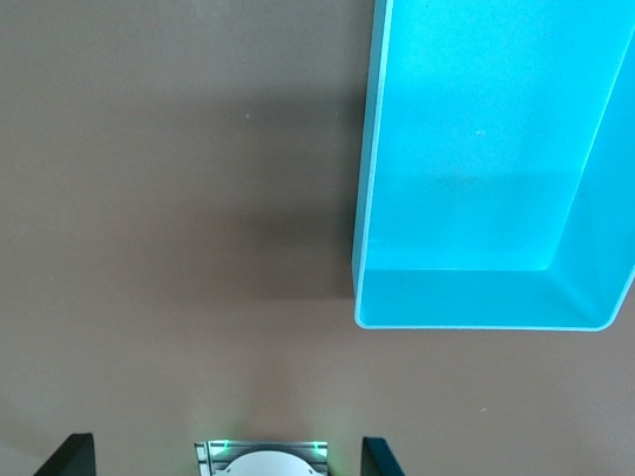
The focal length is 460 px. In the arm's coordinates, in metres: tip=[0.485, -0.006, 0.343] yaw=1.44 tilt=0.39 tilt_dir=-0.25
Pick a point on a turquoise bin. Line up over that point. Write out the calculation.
Turquoise bin: pixel (495, 213)
Where the gripper would land: (263, 178)
Offset right in the picture ≈ 0.244 m
Offset up in the picture ≈ -0.036 m
Picture right, in the arm's axes = (cos(yaw), sin(yaw)) = (cos(1.44), sin(1.44)) = (0.130, 0.991)
Picture up, in the arm's axes = (-sin(yaw), cos(yaw)) = (-0.991, 0.130)
Move = offset right × picture right + offset up × picture up = 0.244 × (0.130, 0.991) + (-0.036) × (-0.991, 0.130) = (0.067, 0.237) m
New position = tip + move = (0.485, -0.006) + (0.067, 0.237) = (0.552, 0.231) m
Distance to move = √(0.067² + 0.237²) = 0.246 m
Lined up before moving (within 0.02 m)? 0.246 ≥ 0.02, so no
